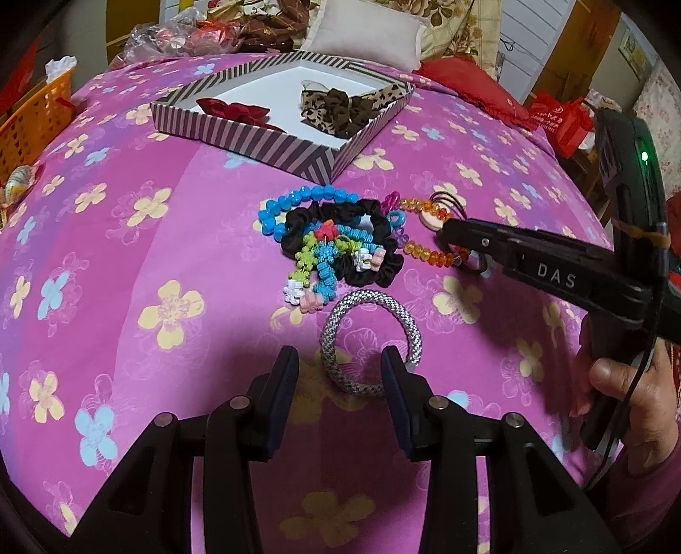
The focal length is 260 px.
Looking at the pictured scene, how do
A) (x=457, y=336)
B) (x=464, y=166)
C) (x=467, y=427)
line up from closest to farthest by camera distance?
1. (x=467, y=427)
2. (x=457, y=336)
3. (x=464, y=166)

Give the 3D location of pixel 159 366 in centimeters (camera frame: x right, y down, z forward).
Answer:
(-9.4, 4.2, 10.8)

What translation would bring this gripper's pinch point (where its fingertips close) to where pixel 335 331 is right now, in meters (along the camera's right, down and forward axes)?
(-0.003, -0.011, 0.003)

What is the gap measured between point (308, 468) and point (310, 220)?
13.5 centimetres

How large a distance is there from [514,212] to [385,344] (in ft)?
0.805

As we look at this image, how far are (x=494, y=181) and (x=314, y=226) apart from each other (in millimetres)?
272

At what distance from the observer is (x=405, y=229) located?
191mm

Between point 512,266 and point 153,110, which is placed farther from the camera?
point 153,110

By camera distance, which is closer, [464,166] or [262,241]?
[262,241]

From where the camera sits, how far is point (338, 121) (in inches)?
8.79

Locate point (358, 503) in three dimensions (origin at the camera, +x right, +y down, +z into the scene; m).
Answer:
(0.008, 0.106, 0.096)

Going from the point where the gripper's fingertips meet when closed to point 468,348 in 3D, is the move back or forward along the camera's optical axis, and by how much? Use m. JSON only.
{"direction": "forward", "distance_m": 0.020}

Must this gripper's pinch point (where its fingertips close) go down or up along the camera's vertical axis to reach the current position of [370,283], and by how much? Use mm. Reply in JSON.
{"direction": "up", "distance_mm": 37}

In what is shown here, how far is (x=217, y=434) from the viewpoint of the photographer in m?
0.060

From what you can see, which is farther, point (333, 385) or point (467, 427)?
point (333, 385)

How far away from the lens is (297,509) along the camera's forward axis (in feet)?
0.293

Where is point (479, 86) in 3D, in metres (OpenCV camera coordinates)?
(0.406, -0.585, 0.519)

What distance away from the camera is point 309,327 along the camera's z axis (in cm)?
13.8

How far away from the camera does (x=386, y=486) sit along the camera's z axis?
102 mm

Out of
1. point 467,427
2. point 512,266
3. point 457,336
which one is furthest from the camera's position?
point 457,336

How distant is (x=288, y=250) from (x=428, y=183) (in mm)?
164

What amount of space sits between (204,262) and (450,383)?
163 millimetres

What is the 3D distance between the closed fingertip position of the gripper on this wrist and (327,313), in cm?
2.5

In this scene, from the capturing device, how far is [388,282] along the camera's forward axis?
0.513 ft

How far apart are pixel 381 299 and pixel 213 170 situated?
168mm

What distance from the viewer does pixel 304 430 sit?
11.1cm

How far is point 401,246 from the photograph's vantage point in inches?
6.87
